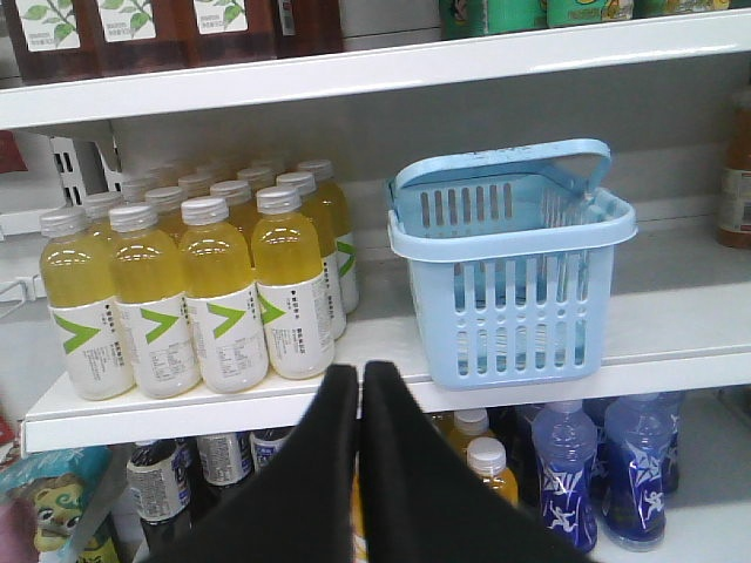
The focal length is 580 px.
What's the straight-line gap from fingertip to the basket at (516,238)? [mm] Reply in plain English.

I estimate 344 mm.

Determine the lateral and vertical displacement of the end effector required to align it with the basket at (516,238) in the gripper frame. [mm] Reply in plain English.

Move the gripper 122 mm to the right and 78 mm down.

